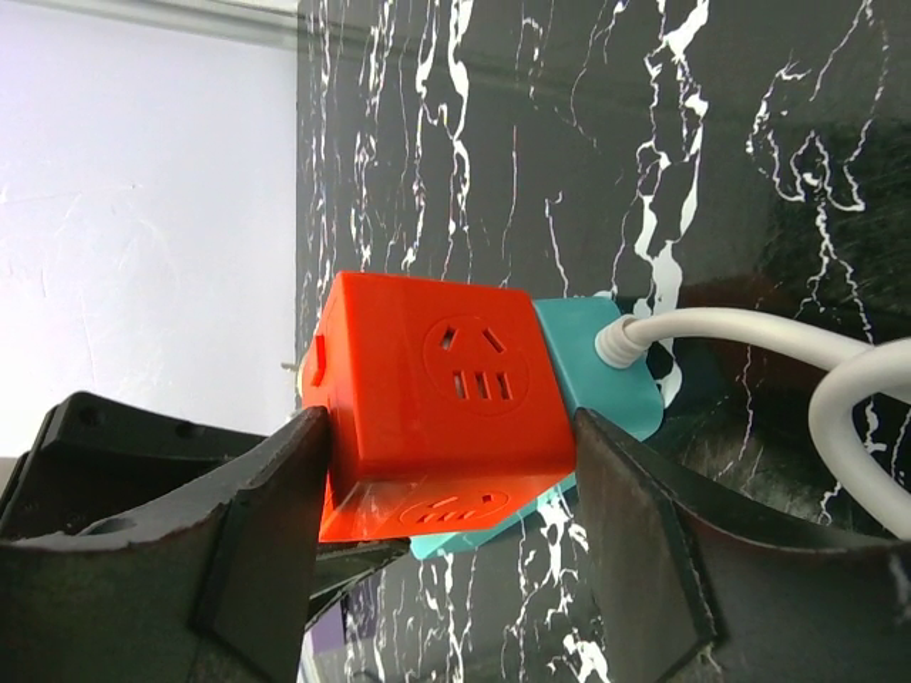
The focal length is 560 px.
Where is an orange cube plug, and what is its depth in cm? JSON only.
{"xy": [432, 376], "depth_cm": 13.0}
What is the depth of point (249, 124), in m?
0.610
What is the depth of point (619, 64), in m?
0.173
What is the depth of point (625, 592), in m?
0.096
